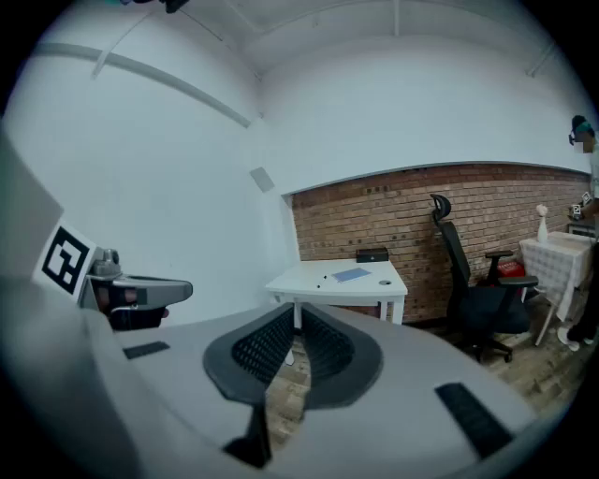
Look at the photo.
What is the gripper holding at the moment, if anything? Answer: Nothing
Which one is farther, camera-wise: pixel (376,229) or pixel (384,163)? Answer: Pixel (376,229) is the more distant one.
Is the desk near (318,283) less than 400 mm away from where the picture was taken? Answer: No.
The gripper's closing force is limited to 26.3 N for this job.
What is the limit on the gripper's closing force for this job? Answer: The gripper's closing force is limited to 26.3 N.
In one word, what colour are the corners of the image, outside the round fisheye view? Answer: Black
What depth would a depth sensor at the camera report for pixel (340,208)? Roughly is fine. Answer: Maybe 1192 mm.
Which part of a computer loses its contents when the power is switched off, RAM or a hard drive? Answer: RAM
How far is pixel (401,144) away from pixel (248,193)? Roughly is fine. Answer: roughly 1243 mm
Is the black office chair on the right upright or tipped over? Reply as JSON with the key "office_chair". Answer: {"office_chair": "upright"}
